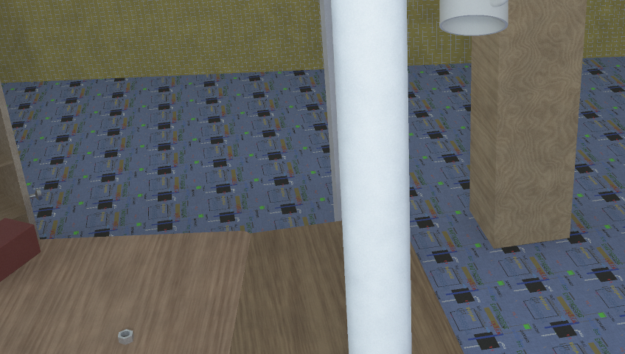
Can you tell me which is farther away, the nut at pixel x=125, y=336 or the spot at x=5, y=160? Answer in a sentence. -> When the nut at pixel x=125, y=336 and the spot at x=5, y=160 are compared by camera distance, the farther is the spot at x=5, y=160.
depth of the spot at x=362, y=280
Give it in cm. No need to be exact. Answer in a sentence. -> The distance from the camera to the spot at x=362, y=280 is 52 cm.
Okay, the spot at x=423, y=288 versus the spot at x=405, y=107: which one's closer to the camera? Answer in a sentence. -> Of the spot at x=423, y=288 and the spot at x=405, y=107, the camera is closer to the spot at x=405, y=107.
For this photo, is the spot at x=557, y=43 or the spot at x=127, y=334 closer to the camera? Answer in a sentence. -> In the depth comparison of the spot at x=557, y=43 and the spot at x=127, y=334, the closer one is the spot at x=127, y=334.
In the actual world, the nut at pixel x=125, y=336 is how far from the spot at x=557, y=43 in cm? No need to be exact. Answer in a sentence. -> distance from the nut at pixel x=125, y=336 to the spot at x=557, y=43 is roughly 155 cm
